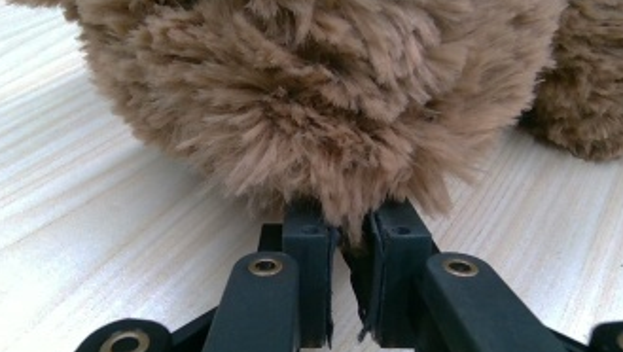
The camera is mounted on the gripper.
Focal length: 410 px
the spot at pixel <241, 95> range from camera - 3.2 inches
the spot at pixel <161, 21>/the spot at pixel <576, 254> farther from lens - the spot at pixel <576, 254>
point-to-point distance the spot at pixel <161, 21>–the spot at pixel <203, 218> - 3.0 inches
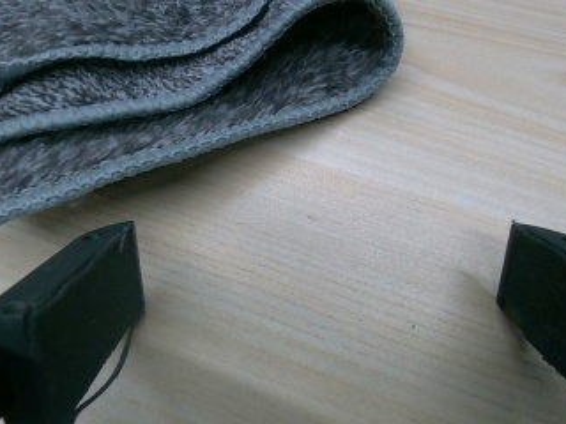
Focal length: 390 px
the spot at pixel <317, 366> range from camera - 3.8 inches
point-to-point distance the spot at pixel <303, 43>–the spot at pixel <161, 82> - 2.0 inches
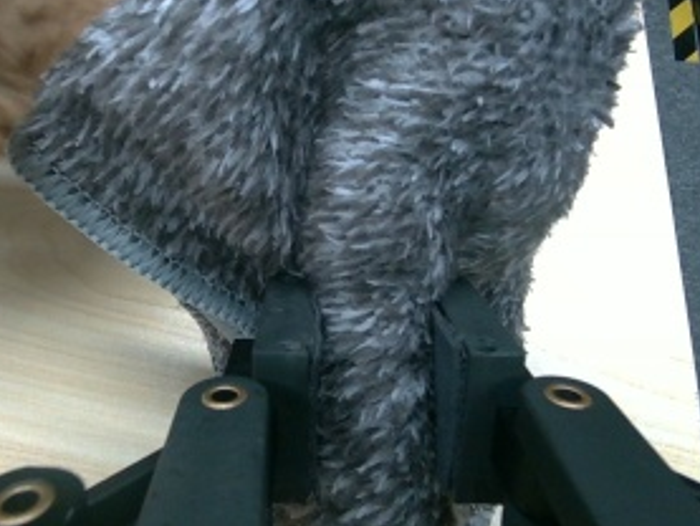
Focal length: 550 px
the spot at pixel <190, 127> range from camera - 3.2 inches
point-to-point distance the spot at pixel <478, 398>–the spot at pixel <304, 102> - 2.0 inches
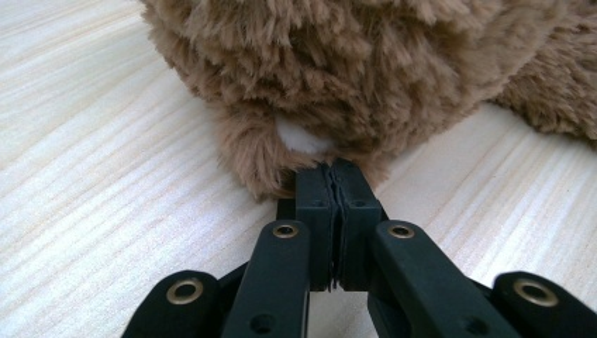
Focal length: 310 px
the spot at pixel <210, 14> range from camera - 2.8 inches
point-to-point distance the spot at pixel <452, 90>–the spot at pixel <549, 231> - 2.9 inches
